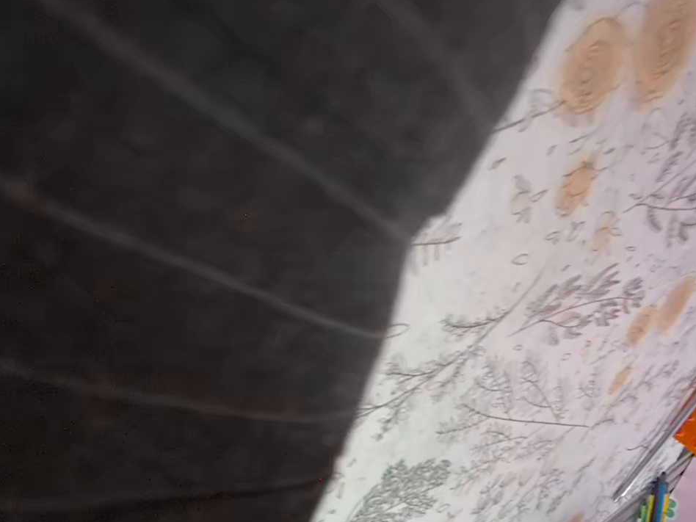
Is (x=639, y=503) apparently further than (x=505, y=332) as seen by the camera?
Yes

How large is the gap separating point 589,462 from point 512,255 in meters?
0.24

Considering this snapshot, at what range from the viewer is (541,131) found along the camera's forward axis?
0.14 meters

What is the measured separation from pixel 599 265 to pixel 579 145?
0.221 ft

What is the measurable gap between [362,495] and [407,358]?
5.8 centimetres

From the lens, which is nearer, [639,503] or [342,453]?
[342,453]

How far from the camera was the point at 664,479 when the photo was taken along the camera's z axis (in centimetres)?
49.9

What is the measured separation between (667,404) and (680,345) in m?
0.08

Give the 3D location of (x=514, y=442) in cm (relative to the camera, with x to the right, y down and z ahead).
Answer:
(8.4, 8.5, 23.7)

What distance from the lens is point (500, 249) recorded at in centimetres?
16.0

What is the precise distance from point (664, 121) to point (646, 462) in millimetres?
361

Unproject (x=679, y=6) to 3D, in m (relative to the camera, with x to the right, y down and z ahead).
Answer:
(0.113, -0.081, 0.155)

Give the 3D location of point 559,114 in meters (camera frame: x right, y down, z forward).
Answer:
(0.066, -0.042, 0.146)

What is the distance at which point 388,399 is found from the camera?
0.536ft

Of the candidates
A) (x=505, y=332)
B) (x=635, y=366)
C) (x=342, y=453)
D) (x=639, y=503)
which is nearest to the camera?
(x=342, y=453)

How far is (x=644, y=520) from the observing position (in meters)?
0.53

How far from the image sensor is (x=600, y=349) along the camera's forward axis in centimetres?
24.7

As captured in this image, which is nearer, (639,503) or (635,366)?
(635,366)

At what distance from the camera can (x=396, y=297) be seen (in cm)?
14.3

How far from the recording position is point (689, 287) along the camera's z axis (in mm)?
287

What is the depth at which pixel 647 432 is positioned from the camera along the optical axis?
0.39 metres

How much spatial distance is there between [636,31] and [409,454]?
159 mm

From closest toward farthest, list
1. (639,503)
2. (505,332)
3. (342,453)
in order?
1. (342,453)
2. (505,332)
3. (639,503)
